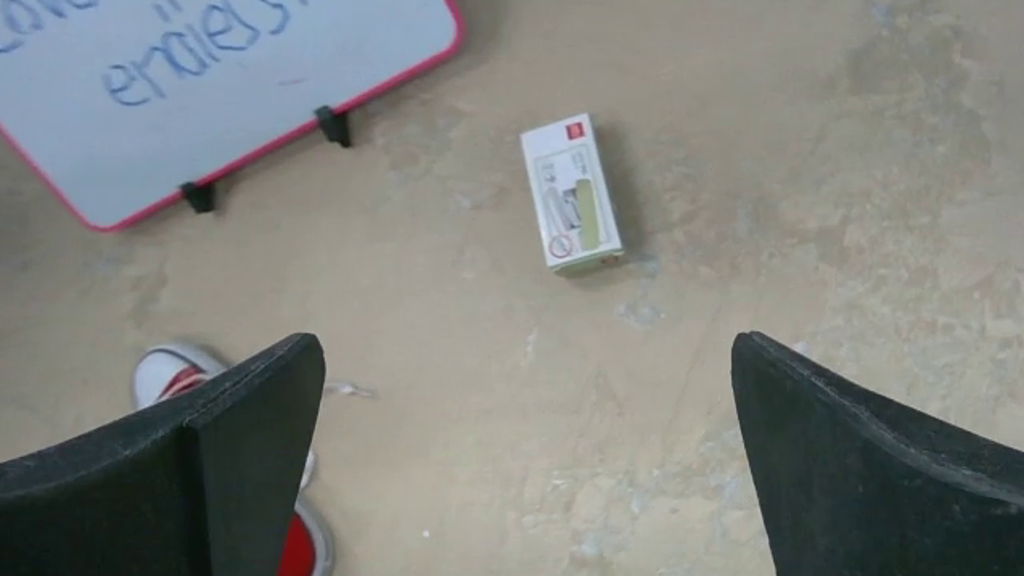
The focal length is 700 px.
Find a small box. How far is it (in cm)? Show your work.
Pixel: (568, 187)
Edges: (535, 204), (607, 186)
Apparent span = √((607 - 535)² + (204 - 186)²) = 74 px
Actual span ≈ 5.4 cm
Distance from the camera = focal length × actual span / apparent span = 700 × 5.4 / 74 = 51.1 cm
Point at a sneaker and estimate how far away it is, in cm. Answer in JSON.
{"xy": [176, 367], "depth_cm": 58.2}
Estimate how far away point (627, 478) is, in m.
0.485
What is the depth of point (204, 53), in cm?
57.9
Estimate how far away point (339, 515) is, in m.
0.547
